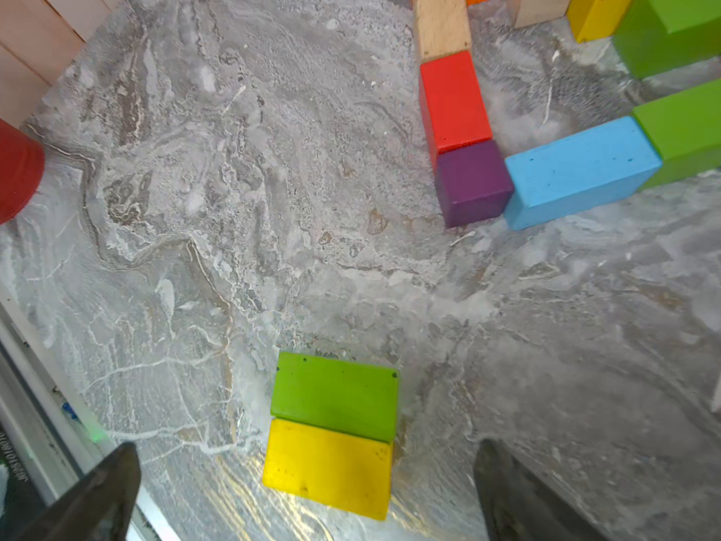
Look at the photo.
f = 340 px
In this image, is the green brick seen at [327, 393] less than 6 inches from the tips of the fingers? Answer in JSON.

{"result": true}

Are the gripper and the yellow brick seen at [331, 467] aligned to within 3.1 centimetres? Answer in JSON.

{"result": false}

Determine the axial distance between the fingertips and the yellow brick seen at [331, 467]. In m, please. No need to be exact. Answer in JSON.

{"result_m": 0.04}

